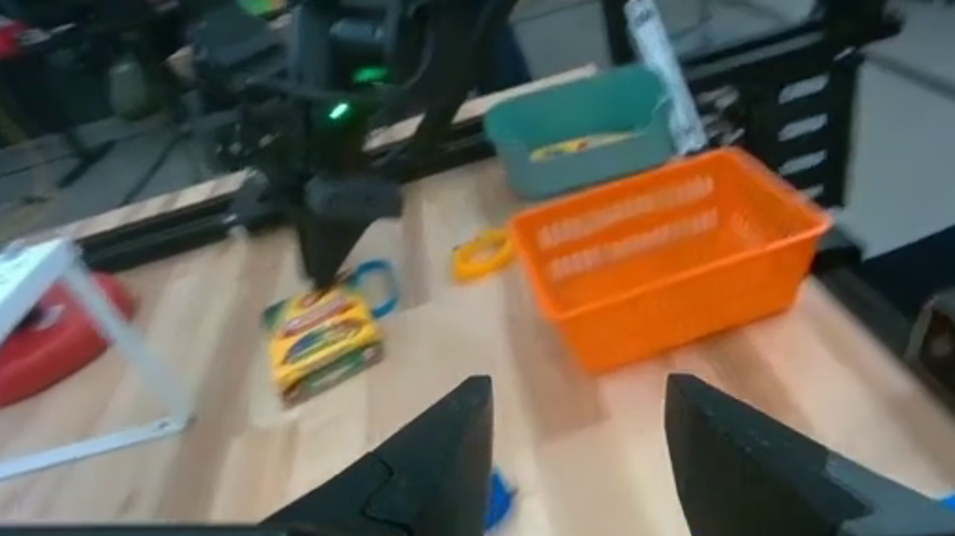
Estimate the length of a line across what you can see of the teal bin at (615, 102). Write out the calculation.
Real size ≈ 14.2 cm
Edge pixels: (500, 156), (669, 108)
Apparent size = √((669 − 500)² + (156 − 108)²) = 176 px
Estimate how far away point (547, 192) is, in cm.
51.0
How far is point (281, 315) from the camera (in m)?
0.438
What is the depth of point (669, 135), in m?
0.498
